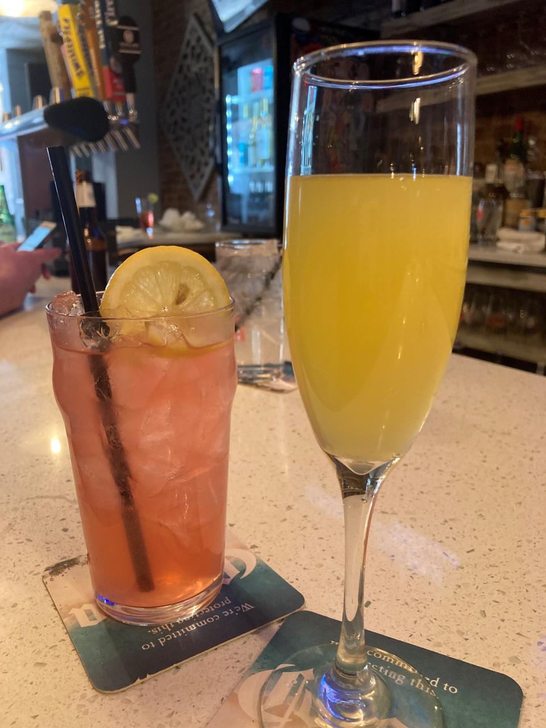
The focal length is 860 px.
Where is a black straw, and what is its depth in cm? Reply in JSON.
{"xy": [102, 368], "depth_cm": 35.3}
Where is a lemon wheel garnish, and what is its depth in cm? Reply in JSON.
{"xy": [163, 285], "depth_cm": 36.5}
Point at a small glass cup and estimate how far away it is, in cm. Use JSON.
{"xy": [148, 452], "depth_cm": 36.3}
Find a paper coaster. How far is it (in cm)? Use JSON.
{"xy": [169, 640], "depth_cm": 35.9}
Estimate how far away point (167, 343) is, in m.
0.35
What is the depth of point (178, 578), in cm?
37.6
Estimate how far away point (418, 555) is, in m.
0.42
